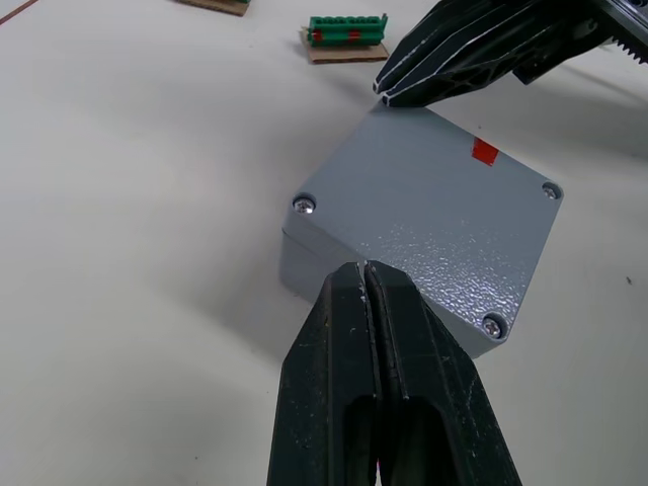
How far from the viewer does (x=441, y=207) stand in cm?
11.5

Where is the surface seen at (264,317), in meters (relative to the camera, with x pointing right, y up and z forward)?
(-0.020, -0.025, 0.131)

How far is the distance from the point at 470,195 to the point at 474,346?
4.2 cm

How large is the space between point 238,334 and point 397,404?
0.270ft

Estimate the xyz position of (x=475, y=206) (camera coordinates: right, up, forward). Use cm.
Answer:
(4.2, 1.0, 11.0)

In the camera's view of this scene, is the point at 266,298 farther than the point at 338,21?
No

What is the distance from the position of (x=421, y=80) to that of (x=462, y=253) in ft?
0.173

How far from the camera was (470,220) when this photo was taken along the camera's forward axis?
107mm

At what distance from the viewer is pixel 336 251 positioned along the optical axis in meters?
0.109

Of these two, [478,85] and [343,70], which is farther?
[343,70]

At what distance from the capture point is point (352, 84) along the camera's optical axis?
0.660 ft

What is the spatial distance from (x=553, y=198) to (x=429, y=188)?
0.038m

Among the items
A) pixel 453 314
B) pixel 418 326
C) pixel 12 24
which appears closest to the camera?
pixel 418 326

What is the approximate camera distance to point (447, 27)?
4.59 inches

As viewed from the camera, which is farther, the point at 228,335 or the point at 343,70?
the point at 343,70

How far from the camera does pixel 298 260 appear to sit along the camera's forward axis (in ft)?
0.370

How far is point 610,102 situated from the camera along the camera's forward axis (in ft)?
0.765

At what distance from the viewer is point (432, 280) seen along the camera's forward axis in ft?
0.356

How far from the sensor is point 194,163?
0.157 meters

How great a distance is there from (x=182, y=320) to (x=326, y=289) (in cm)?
7.2

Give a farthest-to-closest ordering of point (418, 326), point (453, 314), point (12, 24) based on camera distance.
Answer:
point (12, 24), point (453, 314), point (418, 326)

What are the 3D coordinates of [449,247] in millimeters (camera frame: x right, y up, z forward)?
(36, -2, 114)
